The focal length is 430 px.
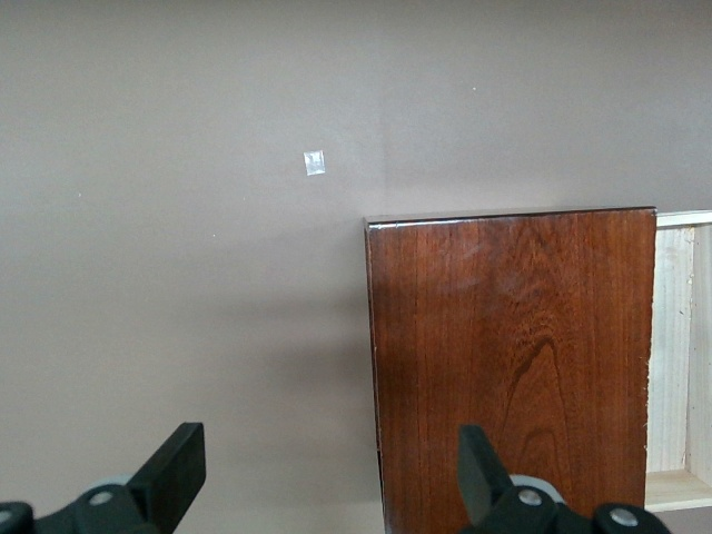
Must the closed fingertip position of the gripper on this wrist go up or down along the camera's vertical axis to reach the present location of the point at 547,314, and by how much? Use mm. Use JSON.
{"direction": "up", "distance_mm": 24}

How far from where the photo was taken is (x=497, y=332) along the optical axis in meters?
0.389

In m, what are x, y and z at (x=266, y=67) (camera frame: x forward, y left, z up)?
(0.547, 0.119, 0.261)

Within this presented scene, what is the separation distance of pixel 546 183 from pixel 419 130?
186mm

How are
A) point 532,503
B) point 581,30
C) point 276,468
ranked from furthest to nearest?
point 276,468
point 581,30
point 532,503

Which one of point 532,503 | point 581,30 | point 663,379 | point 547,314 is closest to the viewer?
point 532,503

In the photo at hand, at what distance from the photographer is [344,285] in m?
0.591

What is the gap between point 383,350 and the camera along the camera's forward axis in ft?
1.275

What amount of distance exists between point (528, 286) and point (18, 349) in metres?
0.665

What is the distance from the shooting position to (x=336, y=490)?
0.634 m

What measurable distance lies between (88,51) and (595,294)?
648 mm

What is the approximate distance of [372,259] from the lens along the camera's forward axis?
37.7cm

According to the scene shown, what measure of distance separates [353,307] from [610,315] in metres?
0.314

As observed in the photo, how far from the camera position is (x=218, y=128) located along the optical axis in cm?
55.7

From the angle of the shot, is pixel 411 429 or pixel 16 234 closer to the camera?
pixel 411 429

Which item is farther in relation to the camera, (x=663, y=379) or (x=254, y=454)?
(x=254, y=454)

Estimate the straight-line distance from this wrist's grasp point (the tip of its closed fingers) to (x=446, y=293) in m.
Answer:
0.239

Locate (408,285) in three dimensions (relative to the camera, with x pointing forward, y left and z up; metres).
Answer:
(0.380, -0.043, -0.012)

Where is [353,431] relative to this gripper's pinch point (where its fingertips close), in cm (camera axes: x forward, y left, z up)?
(45.7, -0.1, -16.8)

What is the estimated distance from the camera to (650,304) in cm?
38.9

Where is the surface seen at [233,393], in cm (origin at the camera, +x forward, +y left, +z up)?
(60.9, 17.9, -17.2)

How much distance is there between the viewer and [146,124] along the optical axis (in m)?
0.554

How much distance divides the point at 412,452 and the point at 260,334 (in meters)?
0.282

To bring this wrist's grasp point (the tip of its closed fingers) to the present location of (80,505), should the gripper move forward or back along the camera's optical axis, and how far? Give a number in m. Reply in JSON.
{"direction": "back", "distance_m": 0.061}

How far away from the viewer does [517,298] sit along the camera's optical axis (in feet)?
1.263

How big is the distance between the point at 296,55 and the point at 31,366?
0.558 meters

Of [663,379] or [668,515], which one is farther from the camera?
[668,515]
